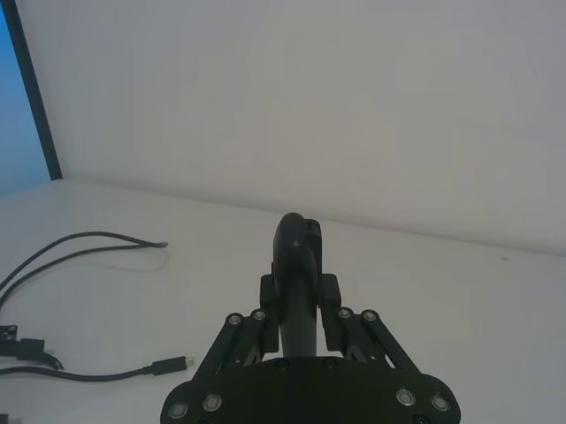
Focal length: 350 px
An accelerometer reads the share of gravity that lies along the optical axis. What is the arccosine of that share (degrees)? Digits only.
65
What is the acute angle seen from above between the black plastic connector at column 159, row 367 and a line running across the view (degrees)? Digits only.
16
